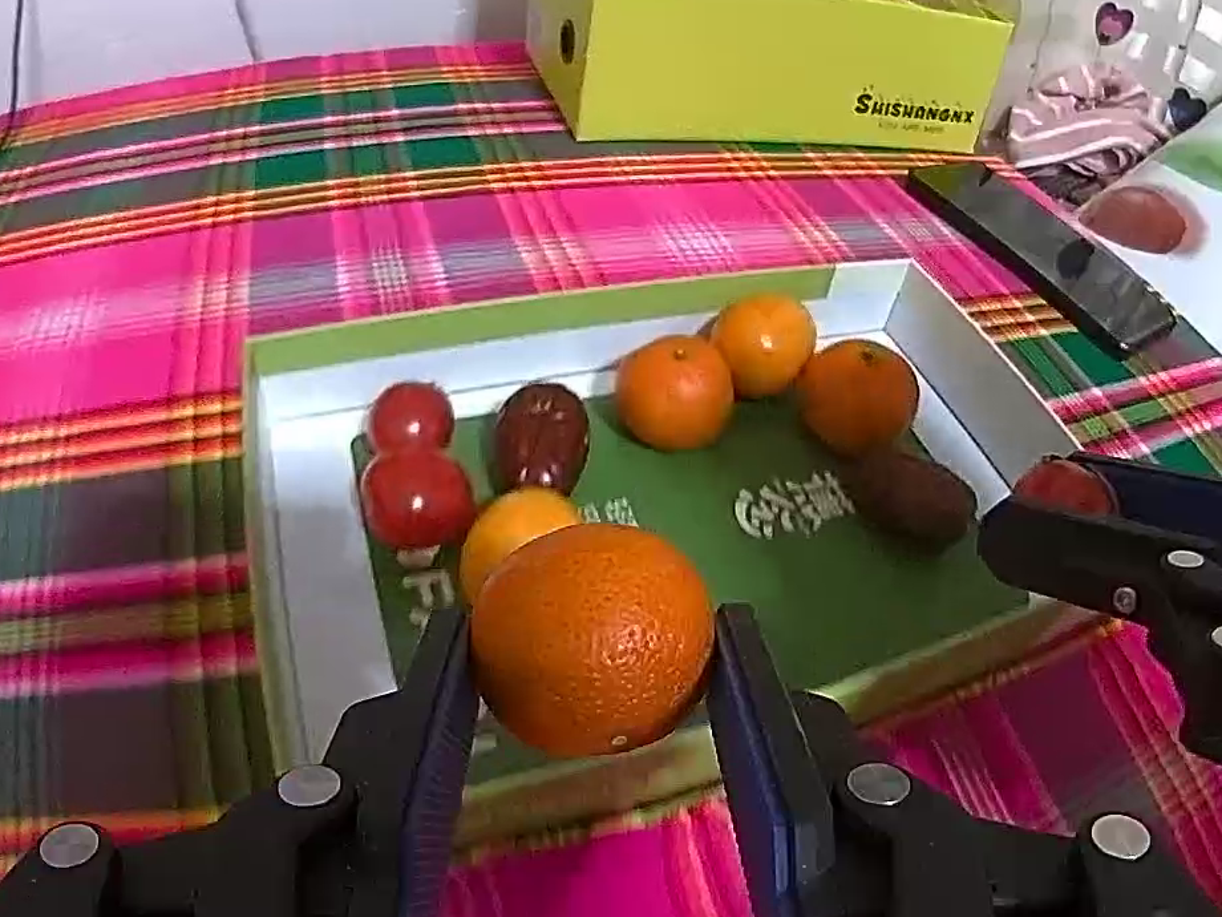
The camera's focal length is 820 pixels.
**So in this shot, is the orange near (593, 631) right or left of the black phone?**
Left

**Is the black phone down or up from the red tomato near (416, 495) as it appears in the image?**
Up

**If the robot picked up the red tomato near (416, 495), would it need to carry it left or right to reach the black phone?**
Right

